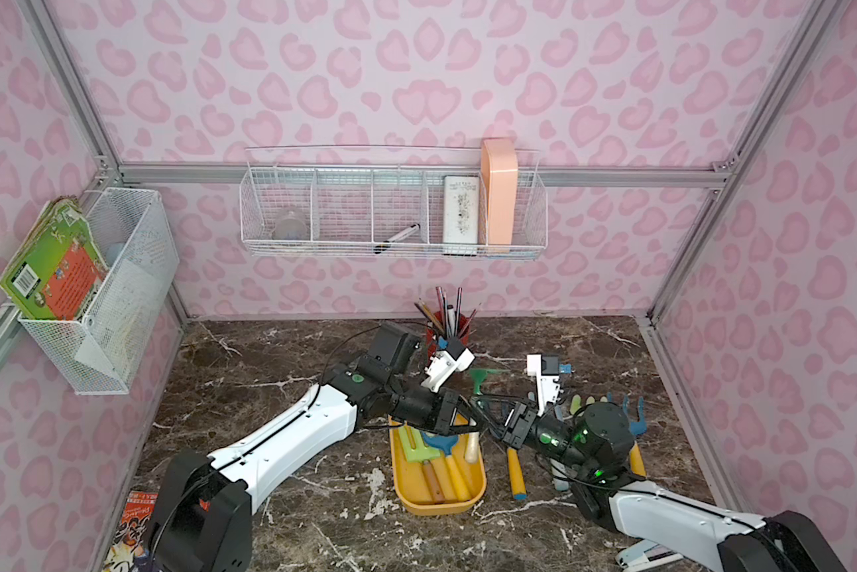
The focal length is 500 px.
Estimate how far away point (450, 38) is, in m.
0.82
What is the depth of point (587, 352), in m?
1.16
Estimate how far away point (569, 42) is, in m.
0.82
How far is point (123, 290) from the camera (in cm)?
87.9
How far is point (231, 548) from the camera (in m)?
0.47
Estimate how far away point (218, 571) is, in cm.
46.6
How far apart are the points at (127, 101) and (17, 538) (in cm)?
74.3
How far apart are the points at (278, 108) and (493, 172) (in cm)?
40.7
